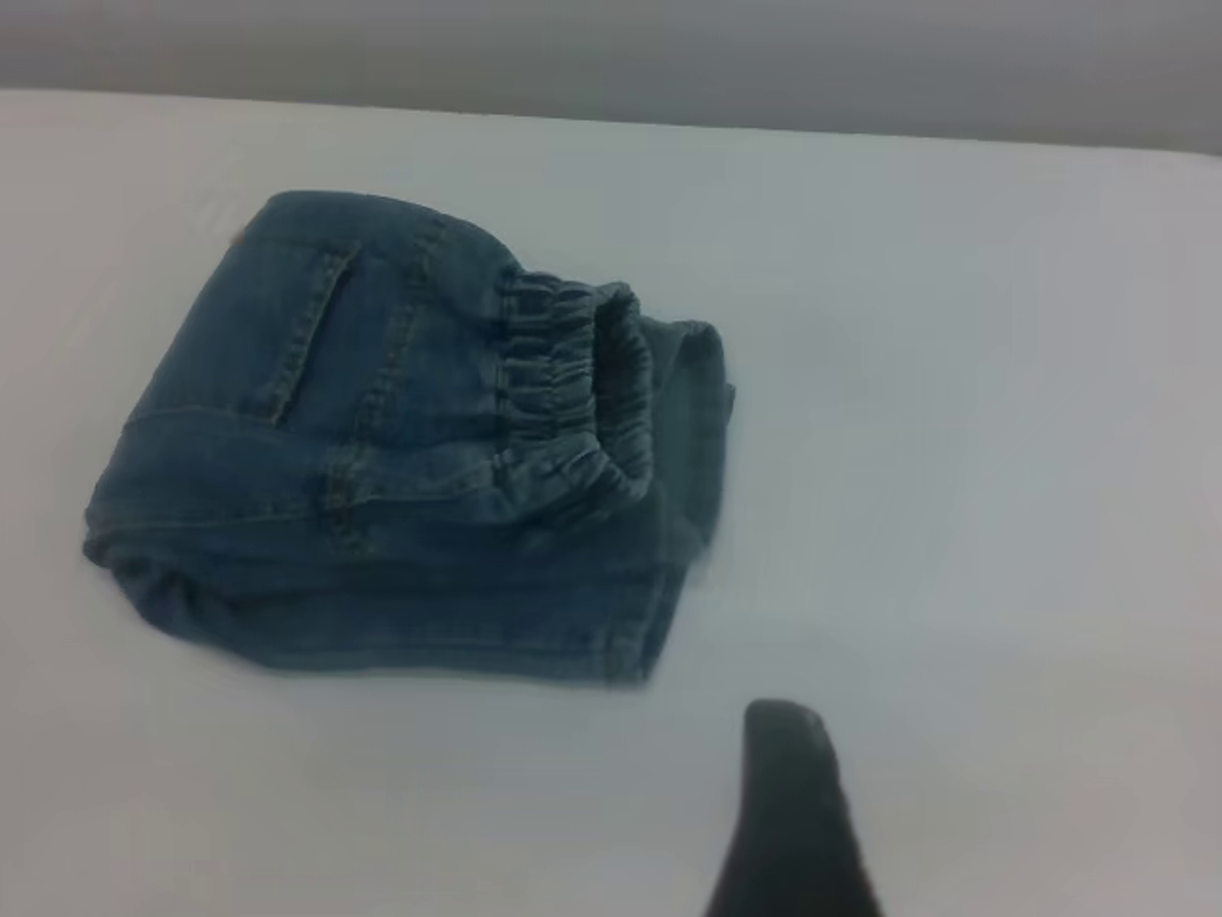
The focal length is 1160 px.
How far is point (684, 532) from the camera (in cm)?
47.3
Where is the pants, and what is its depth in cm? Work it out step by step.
Pixel: (401, 438)
Endpoints: (341, 669), (507, 250)
Size in pixels = sqrt((507 - 341)**2 + (669 - 250)**2) = 451 px
Actual size ~ 18.5 cm
Depth = focal length * actual size / size in pixels = 1160 * 18.5 / 451 = 47.6 cm
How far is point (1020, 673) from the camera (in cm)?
47.7
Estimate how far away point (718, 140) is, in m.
0.743
